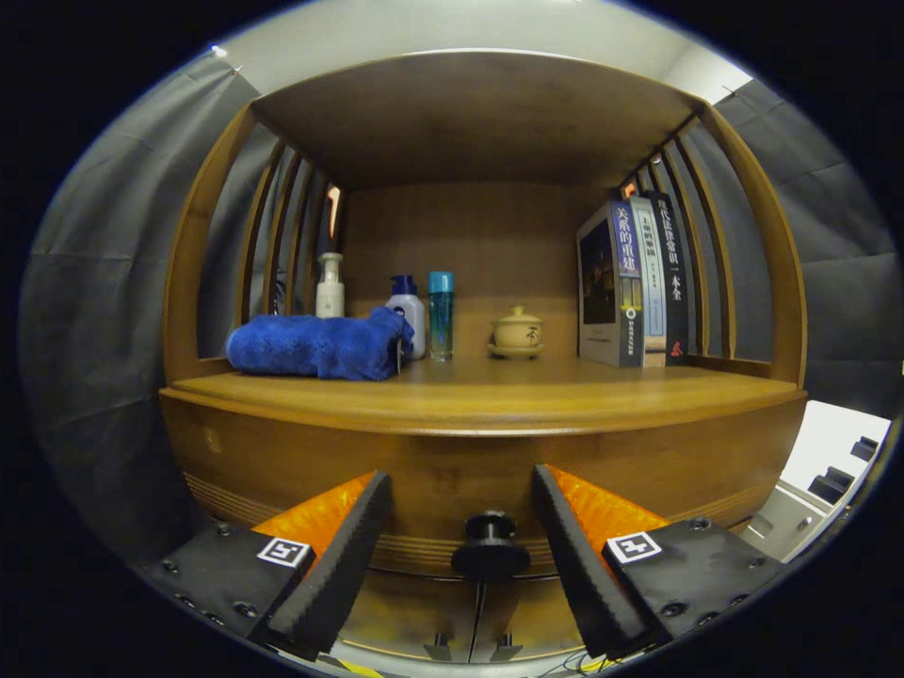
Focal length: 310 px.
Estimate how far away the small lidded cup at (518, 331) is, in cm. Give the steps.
True size ≈ 7.2 cm
Endpoints: (494, 331), (542, 332)
Size in pixels = √((542 − 494)² + (332 − 331)²) = 48 px
Distance = focal length × true size / size in pixels = 310 × 7.2 / 48 = 46.5 cm
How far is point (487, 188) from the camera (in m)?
0.52
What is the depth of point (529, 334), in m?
0.45
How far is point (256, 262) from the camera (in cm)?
30.4
